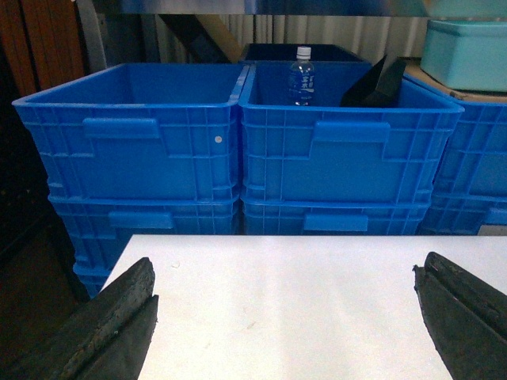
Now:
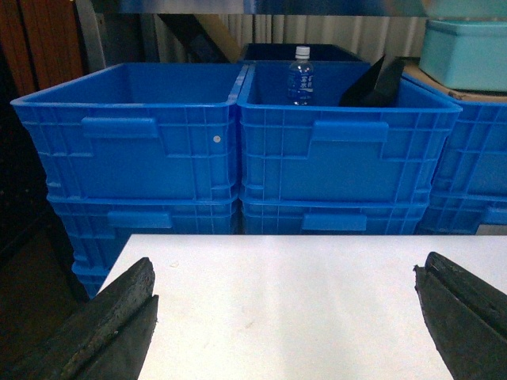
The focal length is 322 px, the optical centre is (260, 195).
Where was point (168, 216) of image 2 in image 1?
[169, 216]
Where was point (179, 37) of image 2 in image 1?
[180, 37]
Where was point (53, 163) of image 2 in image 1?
[54, 164]
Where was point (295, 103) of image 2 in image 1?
[297, 103]
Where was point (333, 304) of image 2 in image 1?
[335, 305]
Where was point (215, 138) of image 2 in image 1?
[217, 138]
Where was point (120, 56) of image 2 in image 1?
[121, 56]
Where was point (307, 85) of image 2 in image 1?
[308, 86]
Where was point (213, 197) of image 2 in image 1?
[214, 197]
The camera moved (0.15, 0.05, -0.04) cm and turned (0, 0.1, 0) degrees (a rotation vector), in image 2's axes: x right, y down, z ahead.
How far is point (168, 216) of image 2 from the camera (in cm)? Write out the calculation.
Same point in image 1: (169, 216)
Lens distortion: small
Corrected for the turn = (169, 216) rotated by (0, -0.1, 0) degrees = (168, 216)
Shift in x = 168 - 168 = 0 px, too small to triangulate
Depth ≈ 51.3 cm
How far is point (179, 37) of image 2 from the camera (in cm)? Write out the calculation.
Same point in image 1: (180, 37)
Lens distortion: small
Corrected for the turn = (180, 37) rotated by (0, -0.1, 0) degrees = (179, 37)
Shift in x = 179 - 179 = 0 px, too small to triangulate
Depth ≈ 119.4 cm
